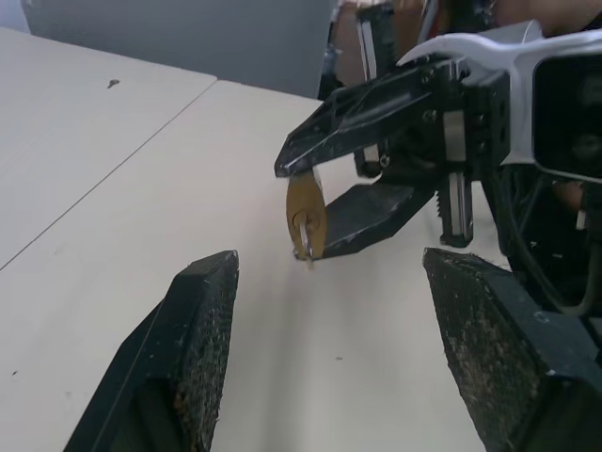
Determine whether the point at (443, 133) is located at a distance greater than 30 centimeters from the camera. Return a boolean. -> False
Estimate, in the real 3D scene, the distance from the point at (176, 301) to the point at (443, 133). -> Going straight from the point at (176, 301) to the point at (443, 133) covers 11.7 centimeters.
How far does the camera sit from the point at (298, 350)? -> From the viewpoint of this photo, the point at (298, 350) is 24.0 centimeters away.
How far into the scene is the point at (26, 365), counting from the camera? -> Along the camera's viewing axis, the point at (26, 365) is 20.8 centimeters out.
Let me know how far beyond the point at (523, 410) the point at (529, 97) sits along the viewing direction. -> Along the viewing axis, the point at (529, 97) lies beyond the point at (523, 410) by 7.9 centimeters.
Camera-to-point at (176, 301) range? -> In this image, the depth of the point at (176, 301) is roughly 7.1 centimeters.
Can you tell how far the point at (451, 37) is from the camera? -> The depth of the point at (451, 37) is 15.2 centimeters.
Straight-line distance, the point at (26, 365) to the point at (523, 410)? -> Measured point to point, the point at (26, 365) and the point at (523, 410) are 24.7 centimeters apart.
